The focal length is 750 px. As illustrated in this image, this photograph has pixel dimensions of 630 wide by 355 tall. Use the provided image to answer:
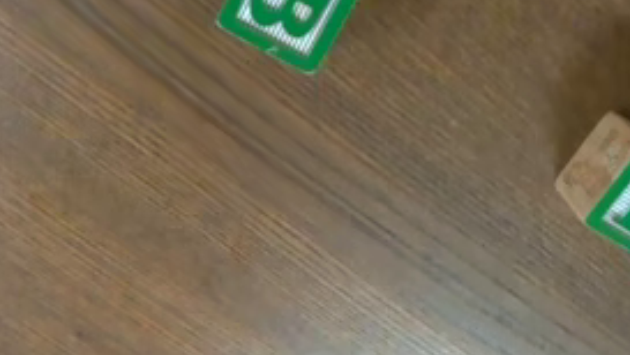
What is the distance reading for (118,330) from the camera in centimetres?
27.0

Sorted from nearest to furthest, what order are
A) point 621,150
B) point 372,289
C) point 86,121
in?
1. point 621,150
2. point 86,121
3. point 372,289

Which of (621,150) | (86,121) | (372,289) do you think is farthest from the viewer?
(372,289)

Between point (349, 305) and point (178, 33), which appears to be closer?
point (178, 33)

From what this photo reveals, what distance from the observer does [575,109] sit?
237mm

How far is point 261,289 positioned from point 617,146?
0.125 meters

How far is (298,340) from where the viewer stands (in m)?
0.270

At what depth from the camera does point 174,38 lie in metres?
0.231

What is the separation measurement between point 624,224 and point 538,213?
0.036 m

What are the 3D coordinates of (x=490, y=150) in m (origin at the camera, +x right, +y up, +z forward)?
(0.057, 0.009, 0.242)

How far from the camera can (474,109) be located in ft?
0.780

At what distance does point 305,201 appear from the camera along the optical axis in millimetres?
250

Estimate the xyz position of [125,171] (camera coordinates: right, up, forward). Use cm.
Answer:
(-6.2, 0.2, 24.7)

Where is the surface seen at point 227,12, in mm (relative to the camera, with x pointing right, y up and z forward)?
(-23, 43, 198)

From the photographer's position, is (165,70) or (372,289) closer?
(165,70)

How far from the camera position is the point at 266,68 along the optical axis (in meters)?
0.234

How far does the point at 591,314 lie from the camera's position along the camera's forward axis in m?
0.264

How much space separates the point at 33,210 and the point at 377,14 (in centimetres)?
13.2

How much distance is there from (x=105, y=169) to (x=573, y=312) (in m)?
0.169

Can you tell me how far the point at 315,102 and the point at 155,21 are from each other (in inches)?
2.15

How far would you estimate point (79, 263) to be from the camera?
26.0 cm
